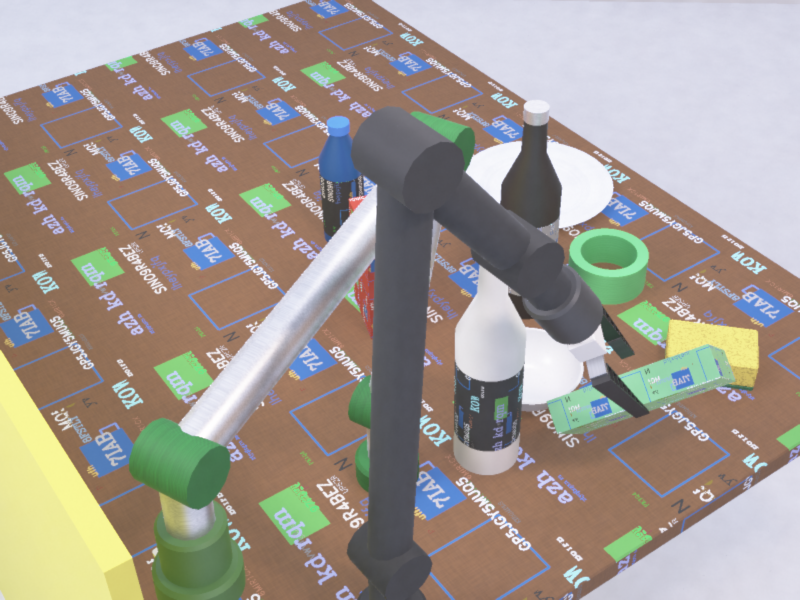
[request] Estimate the real-world distance between the spot at (286, 385) and the bottle @ (488, 380). Use meters. A rough figure will do.
[reply] Around 0.3 m
[request] is the box @ (646, 388) closer than 0.91 m to the camera
[reply] No
[request] What's the z-distance of the spot at (371, 556) from the camera? Use meters. A rough figure will do.
[reply] Around 1.1 m
[request] Quick one: the bottle @ (488, 380) nearer the lens than the spot at (473, 62)?
[reply] Yes
[request] Now find how far the spot at (267, 411) is from the box @ (646, 388). Use meters. A rough figure will do.
[reply] Around 0.5 m
[request] Judge whether the spot at (768, 451) lies more than 1 m away from the camera.
[reply] Yes
[request] please estimate depth for the spot at (267, 411)
Use meters. A rough figure will do.
[reply] Around 1.4 m
[request] Need the farther of the spot at (659, 366) and the spot at (494, 26) from the camera.
[reply] The spot at (494, 26)
